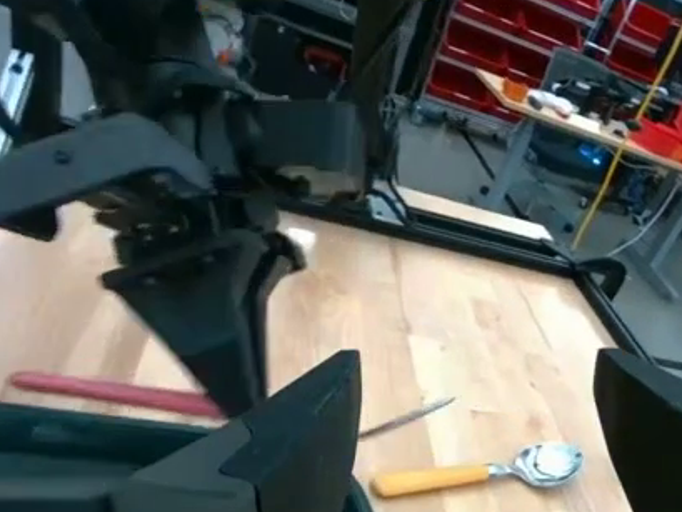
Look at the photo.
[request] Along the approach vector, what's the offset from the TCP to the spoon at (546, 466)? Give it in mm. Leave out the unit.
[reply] 265
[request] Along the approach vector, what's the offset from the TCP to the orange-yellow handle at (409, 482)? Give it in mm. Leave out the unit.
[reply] 218
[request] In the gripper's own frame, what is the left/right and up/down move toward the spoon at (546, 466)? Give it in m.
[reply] 0.090 to the right, 0.244 down
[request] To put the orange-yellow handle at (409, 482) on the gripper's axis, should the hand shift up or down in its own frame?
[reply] down
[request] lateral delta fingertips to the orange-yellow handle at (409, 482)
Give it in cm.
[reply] 2.1 to the left
